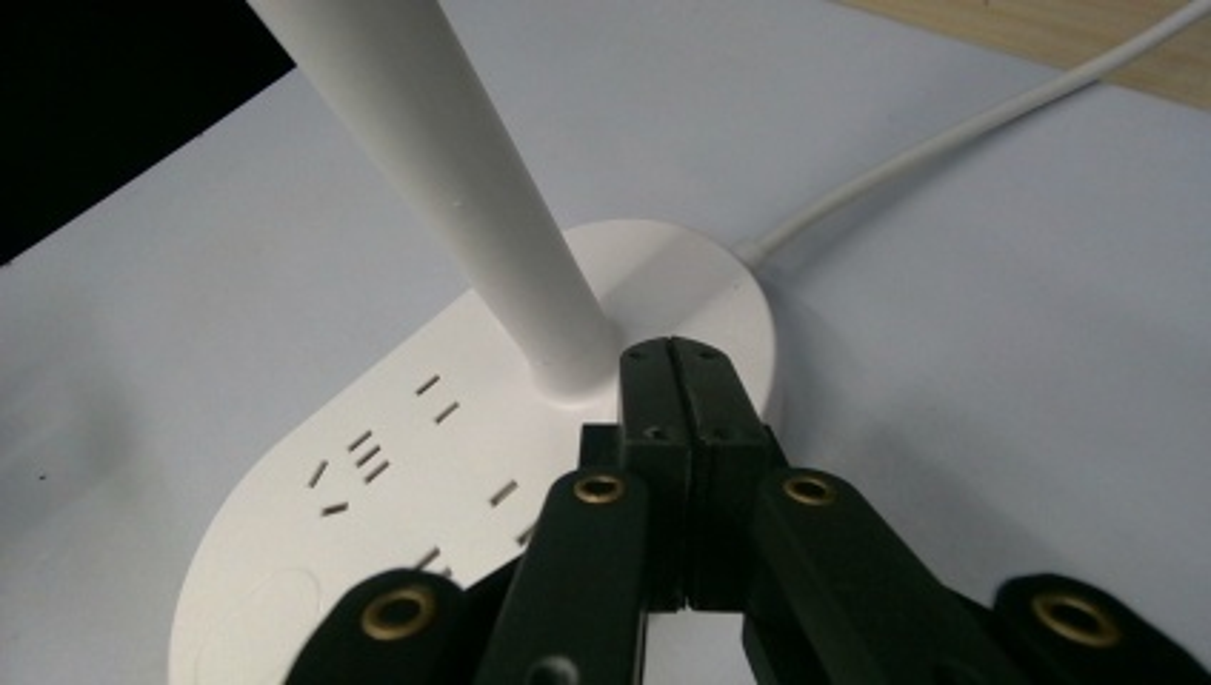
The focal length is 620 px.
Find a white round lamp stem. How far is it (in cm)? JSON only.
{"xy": [375, 49], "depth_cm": 8.4}
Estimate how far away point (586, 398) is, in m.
0.158
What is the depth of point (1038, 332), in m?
0.164
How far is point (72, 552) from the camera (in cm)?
22.7
